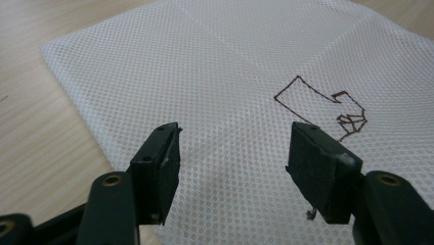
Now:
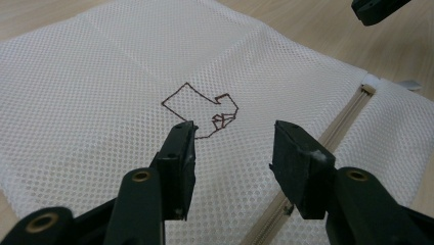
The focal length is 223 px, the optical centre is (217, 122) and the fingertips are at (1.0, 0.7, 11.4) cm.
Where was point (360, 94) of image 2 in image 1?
out of view
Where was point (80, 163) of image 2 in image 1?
[191, 158]
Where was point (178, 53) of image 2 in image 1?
[280, 42]
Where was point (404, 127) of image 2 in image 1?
out of view
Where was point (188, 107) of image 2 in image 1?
[305, 104]
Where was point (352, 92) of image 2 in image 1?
out of view
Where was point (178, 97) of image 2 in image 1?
[291, 92]
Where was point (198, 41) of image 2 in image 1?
[299, 29]
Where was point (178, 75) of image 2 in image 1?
[286, 66]
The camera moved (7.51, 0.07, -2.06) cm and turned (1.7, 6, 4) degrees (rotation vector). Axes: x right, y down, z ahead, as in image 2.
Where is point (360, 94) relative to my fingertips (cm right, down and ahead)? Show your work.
Match in image 1: out of view, so can't triangulate
Estimated depth ≈ 21.3 cm
Right of the camera ≈ 13.9 cm
Down from the camera ≈ -2.7 cm
Offset = (right, down, depth) − fingertips = (13.9, -2.7, 21.3) − (1.0, 0.7, 11.4) = (12.9, -3.4, 9.9) cm
If I closed now, would that point be between the fingertips? no
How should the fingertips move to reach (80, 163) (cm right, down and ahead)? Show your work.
Match in image 1: (191, 158)
Lens distortion: small
Without the rotation = (191, 158) rotated by (-1.7, -6, -4) degrees = (170, 168)
Parallax in x = 170 − 80 = 90 px
Pixels from centre = 170 − 217 = -47 px
Depth = (focal length × move right − pixels from centre × move ahead) ÷ parallax = (223 × 7.51 − (-47) × (-2.06)) ÷ 90 = (1674.73 − 96.82) ÷ 90 = 1577.91 ÷ 90 = 17.5 cm
Right of the camera ≈ -10.9 cm
Down from the camera ≈ 3.3 cm
Offset = (right, down, depth) − fingertips = (-10.9, 3.3, 17.5) − (1.0, 0.7, 11.4) = (-11.9, 2.6, 6.1) cm
If I closed now, would that point be between the fingertips? no
